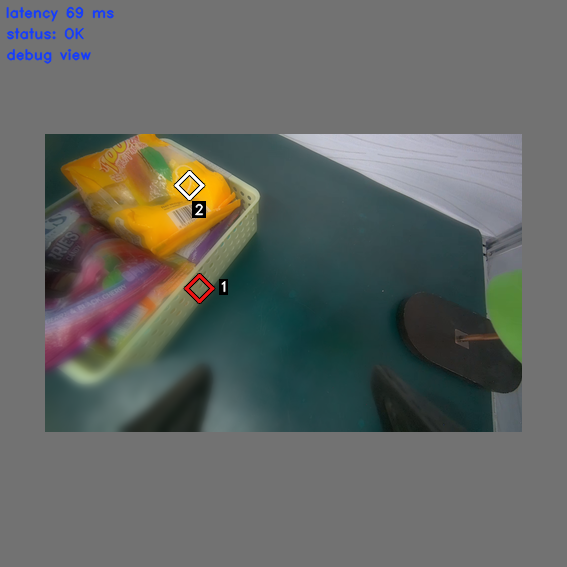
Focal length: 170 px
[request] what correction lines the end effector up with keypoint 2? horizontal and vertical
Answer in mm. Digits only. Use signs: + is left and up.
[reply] [132, 93]
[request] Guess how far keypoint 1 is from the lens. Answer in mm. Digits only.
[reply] 253
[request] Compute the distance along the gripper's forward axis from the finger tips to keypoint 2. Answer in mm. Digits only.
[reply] 183
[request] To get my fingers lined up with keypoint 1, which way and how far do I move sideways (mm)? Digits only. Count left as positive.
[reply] 136
